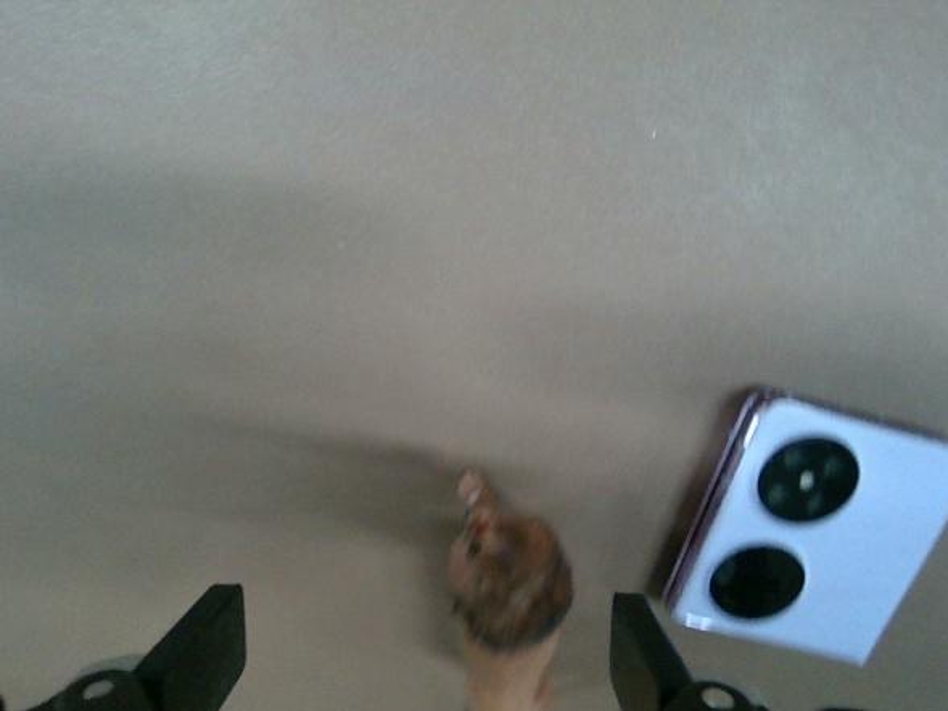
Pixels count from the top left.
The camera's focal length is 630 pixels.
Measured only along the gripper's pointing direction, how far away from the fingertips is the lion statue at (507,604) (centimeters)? 0.7
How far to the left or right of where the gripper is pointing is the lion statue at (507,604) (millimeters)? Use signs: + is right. 21
